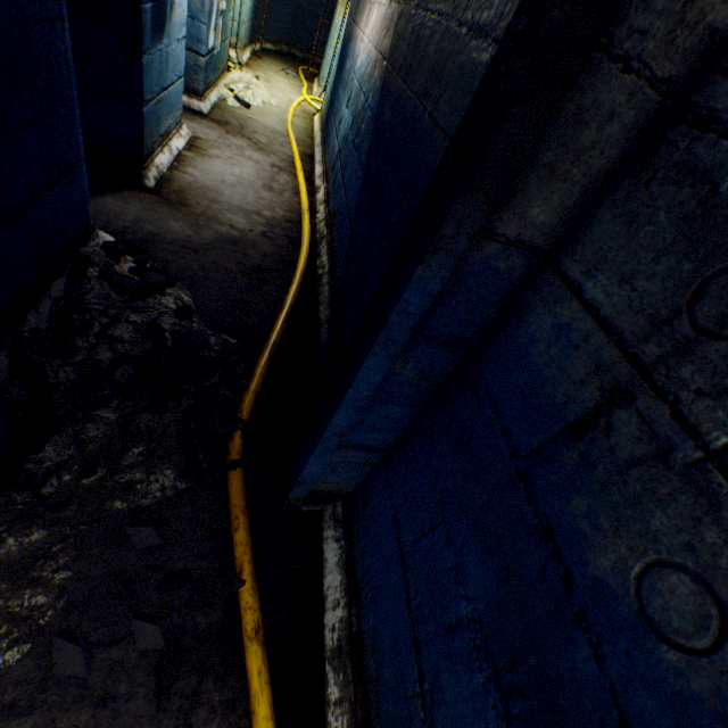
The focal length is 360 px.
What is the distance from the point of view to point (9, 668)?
1.17 m

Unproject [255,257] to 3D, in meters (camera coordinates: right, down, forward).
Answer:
(-0.96, -0.94, 3.21)

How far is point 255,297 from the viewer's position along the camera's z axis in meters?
2.85

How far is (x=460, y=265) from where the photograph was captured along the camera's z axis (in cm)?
90

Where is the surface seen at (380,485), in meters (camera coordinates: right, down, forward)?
(0.07, 0.50, 1.51)

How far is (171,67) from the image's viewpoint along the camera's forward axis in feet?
11.1

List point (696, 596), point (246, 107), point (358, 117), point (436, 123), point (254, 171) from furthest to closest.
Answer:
1. point (246, 107)
2. point (254, 171)
3. point (358, 117)
4. point (436, 123)
5. point (696, 596)

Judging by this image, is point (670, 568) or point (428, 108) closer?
point (670, 568)

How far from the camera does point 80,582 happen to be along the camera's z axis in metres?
1.37

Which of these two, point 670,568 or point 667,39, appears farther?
point 667,39

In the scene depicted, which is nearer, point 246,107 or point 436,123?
point 436,123

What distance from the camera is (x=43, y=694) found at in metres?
1.16

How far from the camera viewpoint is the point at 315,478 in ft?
5.17

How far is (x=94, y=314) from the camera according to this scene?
6.63ft

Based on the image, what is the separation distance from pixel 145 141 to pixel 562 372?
12.4 feet

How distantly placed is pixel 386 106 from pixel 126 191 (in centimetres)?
230

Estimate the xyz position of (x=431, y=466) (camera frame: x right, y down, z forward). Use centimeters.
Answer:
(22, 34, 119)

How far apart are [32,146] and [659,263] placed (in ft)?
8.00

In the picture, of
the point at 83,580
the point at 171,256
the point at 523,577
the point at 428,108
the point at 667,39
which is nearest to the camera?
the point at 667,39

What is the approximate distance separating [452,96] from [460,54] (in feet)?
0.63

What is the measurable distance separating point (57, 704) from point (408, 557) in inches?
47.7

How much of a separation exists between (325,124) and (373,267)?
4887 mm

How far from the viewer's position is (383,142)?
246cm
